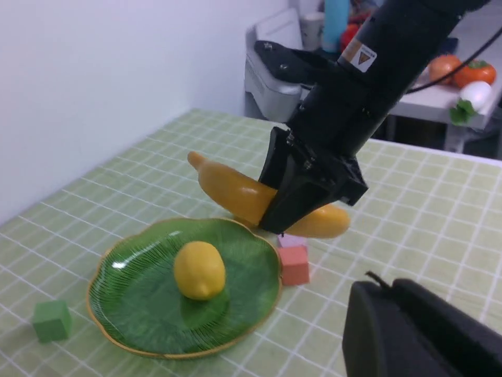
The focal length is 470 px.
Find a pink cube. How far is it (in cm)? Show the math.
Location: (293, 254)
Edges: (292, 246), (297, 284)
Apparent size = √((297 - 292)² + (284 - 246)²) = 38 px
Physical size ≈ 4.7 cm
Depth = focal length · physical size / apparent size = 470 · 4.7 / 38 = 58.1 cm
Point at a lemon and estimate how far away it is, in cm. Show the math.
Location: (198, 261)
Edges: (199, 241), (199, 300)
Apparent size = 300 - 241 = 59 px
Physical size ≈ 7.0 cm
Depth = focal length · physical size / apparent size = 470 · 7.0 / 59 = 55.8 cm
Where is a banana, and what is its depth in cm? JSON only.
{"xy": [240, 194], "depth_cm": 40.6}
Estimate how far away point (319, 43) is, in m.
1.233
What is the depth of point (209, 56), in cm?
101.7
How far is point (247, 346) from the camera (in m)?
0.521
